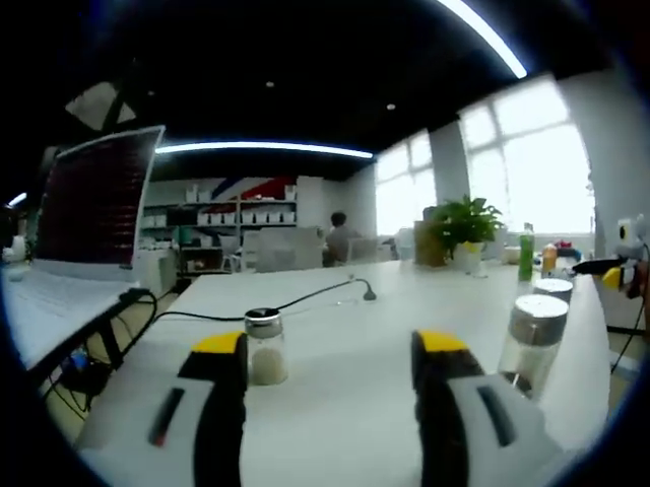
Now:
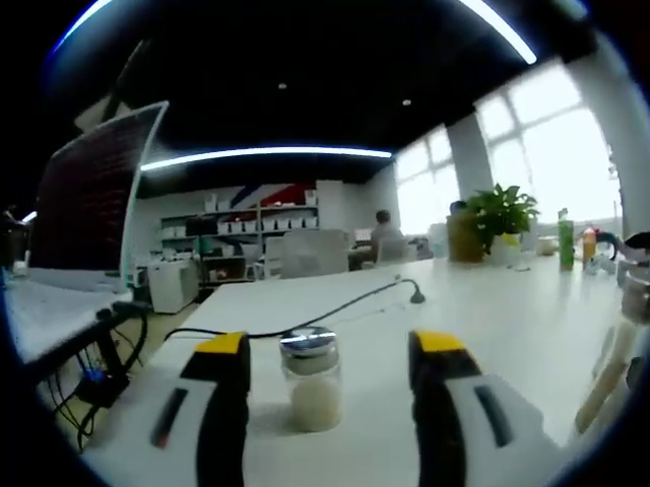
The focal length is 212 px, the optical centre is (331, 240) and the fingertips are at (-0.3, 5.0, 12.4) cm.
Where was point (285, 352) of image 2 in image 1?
[251, 323]
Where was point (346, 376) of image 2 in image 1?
[295, 351]
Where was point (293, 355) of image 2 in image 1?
[252, 324]
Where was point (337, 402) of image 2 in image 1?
[281, 361]
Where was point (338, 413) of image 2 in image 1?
[284, 372]
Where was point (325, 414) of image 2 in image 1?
[274, 371]
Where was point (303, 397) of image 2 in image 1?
[259, 356]
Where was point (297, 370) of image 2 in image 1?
[254, 335]
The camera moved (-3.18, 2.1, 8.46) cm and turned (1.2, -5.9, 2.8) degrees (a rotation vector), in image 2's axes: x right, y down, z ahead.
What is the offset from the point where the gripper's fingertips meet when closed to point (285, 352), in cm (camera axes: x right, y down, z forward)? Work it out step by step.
Match in image 1: (251, 323)
Lens distortion: significant, but it mostly cancels in the depth
With the camera's turn undone = (251, 323) rotated by (-1.2, 5.9, -2.8) degrees = (279, 329)
Disparity in y = 329 - 352 = -23 px
Pixels from centre = 329 - 240 = 89 px
Depth = (focal length * move down - pixels from centre * move ahead) / disparity = (212 * 2.1 - 89 * 8.46) / (-23) = (445.2 - 752.94) / (-23) = -307.74 / (-23) = 13.4 cm
Right of the camera ≈ -3.2 cm
Down from the camera ≈ 8.0 cm
From the fingertips = (right, down, depth) - fingertips = (-3.2, 8.0, 13.4) - (-0.3, 5.0, 12.4) = (-2.9, 3.0, 1.0) cm
Would the fingertips close on that exact spot? no
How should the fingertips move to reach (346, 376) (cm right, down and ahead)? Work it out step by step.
Match in image 1: (295, 351)
Lens distortion: too large to triangulate
Estimated depth ≈ 21.4 cm
Right of the camera ≈ 1.8 cm
Down from the camera ≈ 16.2 cm
From the fingertips = (right, down, depth) - fingertips = (1.8, 16.2, 21.4) - (-0.3, 5.0, 12.4) = (2.1, 11.2, 9.0) cm
Would the fingertips close on that exact spot? no
